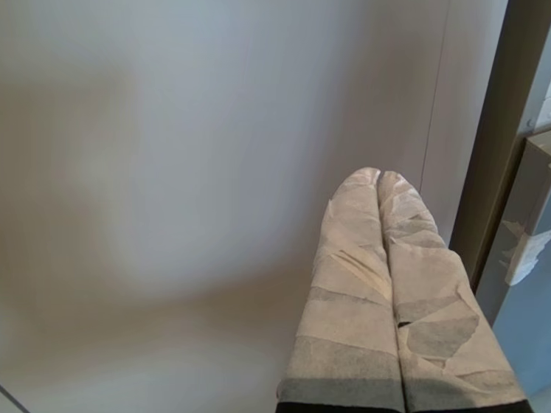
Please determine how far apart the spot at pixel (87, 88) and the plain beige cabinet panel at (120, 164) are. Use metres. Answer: 0.064
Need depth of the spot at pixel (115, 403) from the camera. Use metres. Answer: 0.556
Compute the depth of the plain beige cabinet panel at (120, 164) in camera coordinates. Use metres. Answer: 0.371
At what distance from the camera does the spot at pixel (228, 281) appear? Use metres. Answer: 0.502
